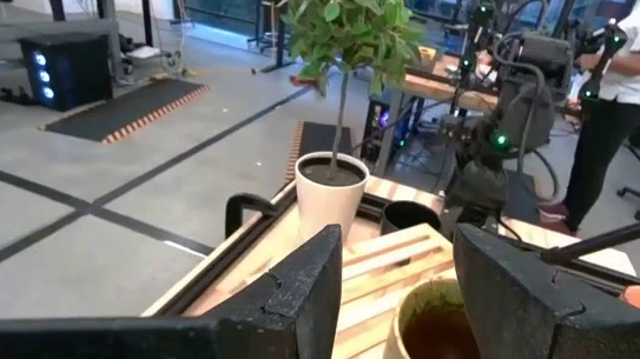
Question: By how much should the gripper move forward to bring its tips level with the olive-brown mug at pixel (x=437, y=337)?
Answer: It's 0.127 metres.

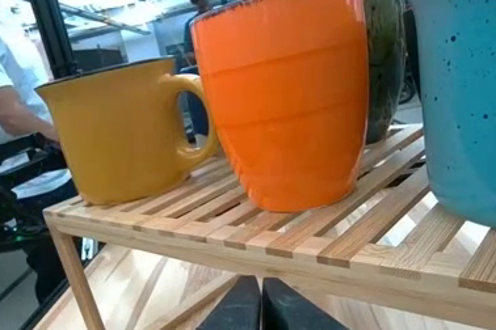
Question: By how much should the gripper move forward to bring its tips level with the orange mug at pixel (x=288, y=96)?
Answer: It's 0.119 metres.

